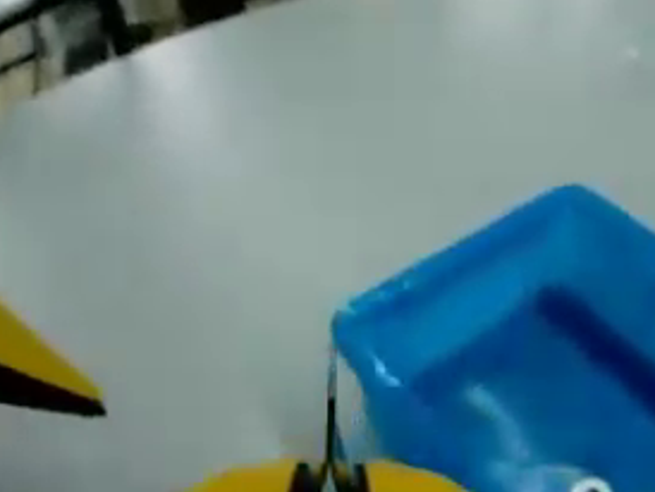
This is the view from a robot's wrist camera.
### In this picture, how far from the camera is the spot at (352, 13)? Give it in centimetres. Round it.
58 cm

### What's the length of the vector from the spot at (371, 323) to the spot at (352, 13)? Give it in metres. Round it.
0.52 m

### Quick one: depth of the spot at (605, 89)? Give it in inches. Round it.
14 in

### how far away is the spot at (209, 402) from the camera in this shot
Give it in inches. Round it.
8 in

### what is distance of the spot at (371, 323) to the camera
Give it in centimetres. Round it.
16 cm

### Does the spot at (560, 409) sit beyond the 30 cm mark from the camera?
no

